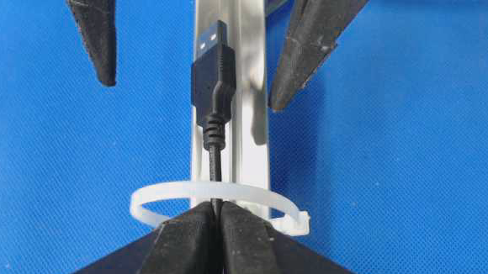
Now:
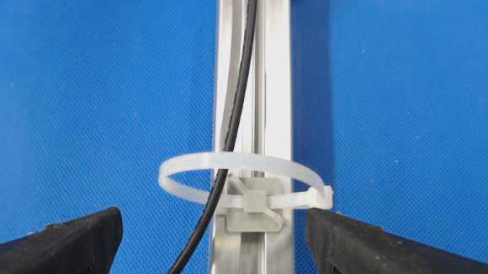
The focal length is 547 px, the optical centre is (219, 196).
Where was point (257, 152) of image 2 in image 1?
[233, 178]
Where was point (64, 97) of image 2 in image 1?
[43, 128]
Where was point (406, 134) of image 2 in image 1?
[386, 155]
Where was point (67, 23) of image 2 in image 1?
[47, 56]
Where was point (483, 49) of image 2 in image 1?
[461, 69]
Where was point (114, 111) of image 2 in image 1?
[92, 141]
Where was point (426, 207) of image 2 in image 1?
[408, 228]
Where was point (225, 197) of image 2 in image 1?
hidden
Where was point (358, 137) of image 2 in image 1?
[337, 160]
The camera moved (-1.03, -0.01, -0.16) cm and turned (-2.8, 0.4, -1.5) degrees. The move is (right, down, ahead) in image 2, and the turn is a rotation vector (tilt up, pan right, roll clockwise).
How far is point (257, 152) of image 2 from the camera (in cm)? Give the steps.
Match in image 1: (233, 178)
Lens distortion: small
With the camera's turn undone = (233, 178) rotated by (2.8, -0.4, 1.5) degrees = (230, 152)
Disparity in x = 230 - 257 = -27 px
Pixels from centre = 230 - 219 = 11 px
Depth = (focal length * move right - pixels from centre * move ahead) / disparity = (547 * (-1.03) - 11 * (-0.16)) / (-27) = (-563.41 - (-1.76)) / (-27) = -561.65 / (-27) = 20.8 cm
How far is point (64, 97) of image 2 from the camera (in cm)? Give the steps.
Match in image 1: (43, 128)
Lens distortion: small
With the camera's turn undone = (43, 128) rotated by (2.8, -0.4, 1.5) degrees = (40, 96)
Disparity in x = 40 - 64 = -24 px
Pixels from centre = 40 - 219 = -179 px
Depth = (focal length * move right - pixels from centre * move ahead) / disparity = (547 * (-1.03) - (-179) * (-0.16)) / (-24) = (-563.41 - 28.64) / (-24) = -592.05 / (-24) = 24.7 cm
